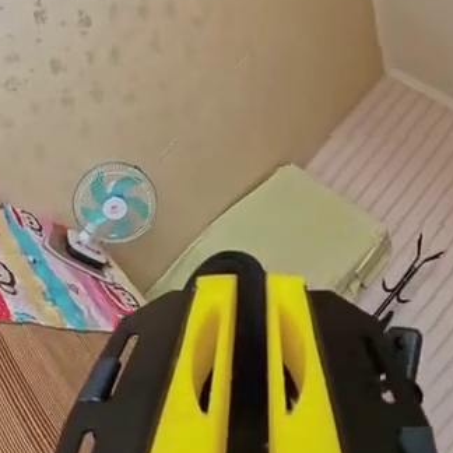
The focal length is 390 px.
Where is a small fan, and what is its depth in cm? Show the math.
Pixel: (113, 207)
Endpoints: (74, 198), (143, 232)
Size in the image = √((143 - 74)² + (232 - 198)²) = 77 px
True size ≈ 29.8 cm
Distance = focal length · true size / size in the image = 390 · 29.8 / 77 = 150.9 cm
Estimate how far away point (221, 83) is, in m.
1.66
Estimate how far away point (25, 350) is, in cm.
82.1
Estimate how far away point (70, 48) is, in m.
1.09
